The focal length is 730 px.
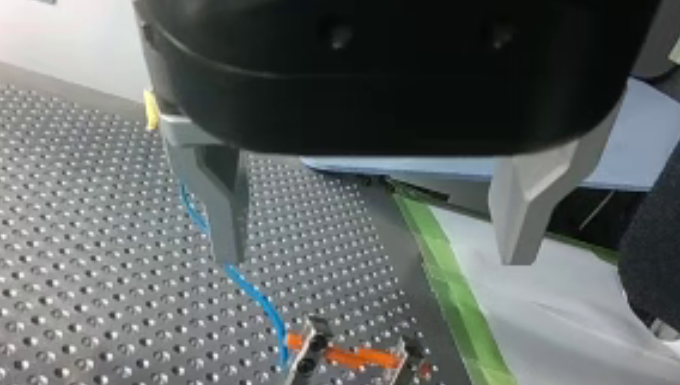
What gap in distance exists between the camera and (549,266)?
0.81m

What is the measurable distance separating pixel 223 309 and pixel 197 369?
7.2 cm

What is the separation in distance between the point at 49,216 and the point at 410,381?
0.40 metres

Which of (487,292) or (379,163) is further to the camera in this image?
(379,163)

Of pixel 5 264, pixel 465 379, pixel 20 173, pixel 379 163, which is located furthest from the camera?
pixel 379 163

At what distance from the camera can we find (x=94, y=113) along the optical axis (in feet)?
2.36

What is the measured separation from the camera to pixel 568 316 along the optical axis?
0.71 metres

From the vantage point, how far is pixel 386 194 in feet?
2.66

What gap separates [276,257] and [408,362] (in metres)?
0.40

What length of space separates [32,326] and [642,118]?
0.95 meters

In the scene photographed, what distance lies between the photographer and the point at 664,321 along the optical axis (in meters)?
0.82

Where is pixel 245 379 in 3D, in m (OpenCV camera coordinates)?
(-0.055, 0.109, 0.421)

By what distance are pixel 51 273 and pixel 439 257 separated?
1.233 ft

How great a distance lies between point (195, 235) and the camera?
56.1 centimetres

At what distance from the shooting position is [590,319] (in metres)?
0.74

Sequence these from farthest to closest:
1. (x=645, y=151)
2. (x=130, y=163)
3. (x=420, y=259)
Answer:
(x=645, y=151), (x=420, y=259), (x=130, y=163)

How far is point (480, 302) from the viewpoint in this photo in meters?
0.65

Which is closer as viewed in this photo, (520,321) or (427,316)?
(427,316)

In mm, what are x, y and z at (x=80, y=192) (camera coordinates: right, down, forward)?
(-200, 0, 557)

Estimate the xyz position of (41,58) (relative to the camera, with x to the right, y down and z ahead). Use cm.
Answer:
(-33.8, -15.2, 82.1)

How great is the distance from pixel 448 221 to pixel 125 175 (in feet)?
1.19

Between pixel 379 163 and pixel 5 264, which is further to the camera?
pixel 379 163

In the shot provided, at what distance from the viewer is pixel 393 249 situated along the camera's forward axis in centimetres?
67.7
